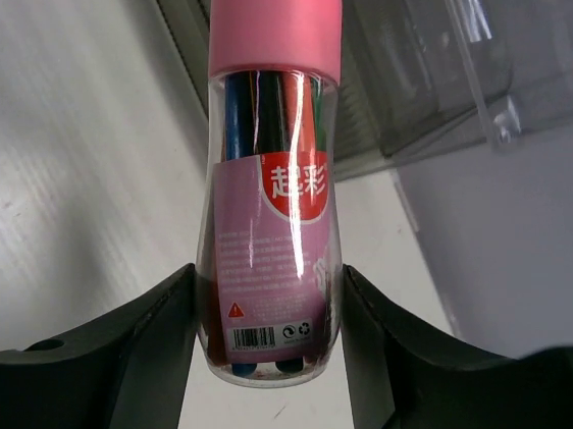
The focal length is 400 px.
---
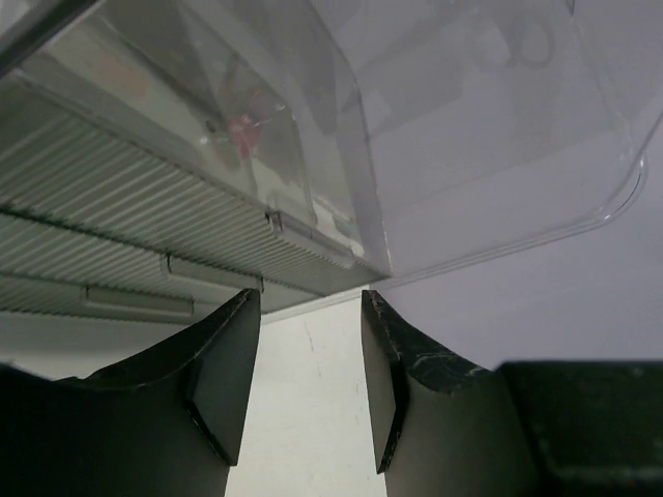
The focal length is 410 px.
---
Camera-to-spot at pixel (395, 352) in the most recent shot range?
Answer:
About 0.087 m from the camera.
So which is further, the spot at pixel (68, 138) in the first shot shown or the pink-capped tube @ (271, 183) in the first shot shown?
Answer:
The spot at pixel (68, 138) in the first shot shown is farther.
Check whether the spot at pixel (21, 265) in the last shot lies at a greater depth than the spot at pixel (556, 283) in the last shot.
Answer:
No
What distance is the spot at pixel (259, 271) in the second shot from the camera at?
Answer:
Somewhere near 0.231 m.
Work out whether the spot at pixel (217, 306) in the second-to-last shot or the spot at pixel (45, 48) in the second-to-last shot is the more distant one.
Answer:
Farther: the spot at pixel (45, 48) in the second-to-last shot
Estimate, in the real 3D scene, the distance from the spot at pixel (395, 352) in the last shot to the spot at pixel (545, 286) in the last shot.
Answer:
I'd say 0.694 m.
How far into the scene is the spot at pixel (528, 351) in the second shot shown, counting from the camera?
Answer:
I'd say 0.672 m.
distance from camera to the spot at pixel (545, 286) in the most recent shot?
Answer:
The spot at pixel (545, 286) in the most recent shot sits about 0.680 m away.
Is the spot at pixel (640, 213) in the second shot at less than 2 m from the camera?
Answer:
Yes
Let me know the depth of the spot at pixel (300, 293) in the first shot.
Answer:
Estimated at 0.111 m.
